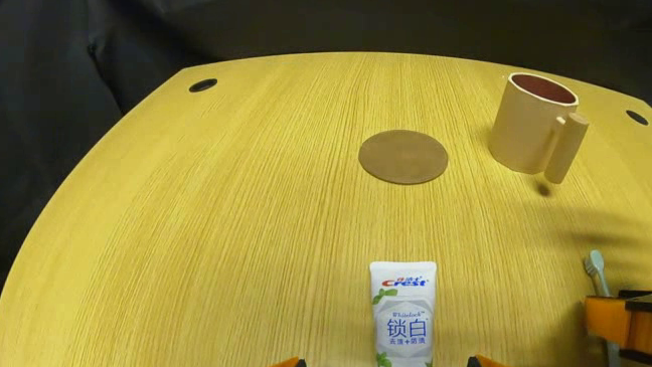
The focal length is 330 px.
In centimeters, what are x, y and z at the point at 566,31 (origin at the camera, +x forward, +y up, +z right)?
(44.5, 39.0, 44.9)

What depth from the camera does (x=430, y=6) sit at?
488 millimetres

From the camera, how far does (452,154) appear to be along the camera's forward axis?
1.018ft

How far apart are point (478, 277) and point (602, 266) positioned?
112 mm

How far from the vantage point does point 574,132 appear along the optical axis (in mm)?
198

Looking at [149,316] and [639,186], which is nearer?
[149,316]

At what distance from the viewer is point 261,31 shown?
57.0cm

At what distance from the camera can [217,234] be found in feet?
0.825

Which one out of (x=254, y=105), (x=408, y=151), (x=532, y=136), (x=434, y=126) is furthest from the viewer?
(x=254, y=105)

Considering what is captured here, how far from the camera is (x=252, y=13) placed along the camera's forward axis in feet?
1.770

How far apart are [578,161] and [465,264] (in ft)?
0.775

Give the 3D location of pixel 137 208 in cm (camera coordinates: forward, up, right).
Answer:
(28.6, -1.9, -19.6)

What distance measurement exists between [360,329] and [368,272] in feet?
0.154

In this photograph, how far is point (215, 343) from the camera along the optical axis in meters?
0.179

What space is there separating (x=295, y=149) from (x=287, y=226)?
114 millimetres

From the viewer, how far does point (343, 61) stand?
0.545 metres

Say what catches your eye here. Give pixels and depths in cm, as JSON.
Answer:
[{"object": "toothpaste", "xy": [403, 365], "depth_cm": 14.2}, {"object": "round coaster", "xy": [403, 157], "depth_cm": 30.7}, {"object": "cup", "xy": [535, 124], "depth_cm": 24.2}, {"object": "table", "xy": [172, 270], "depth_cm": 22.7}]

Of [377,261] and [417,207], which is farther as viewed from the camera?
[417,207]
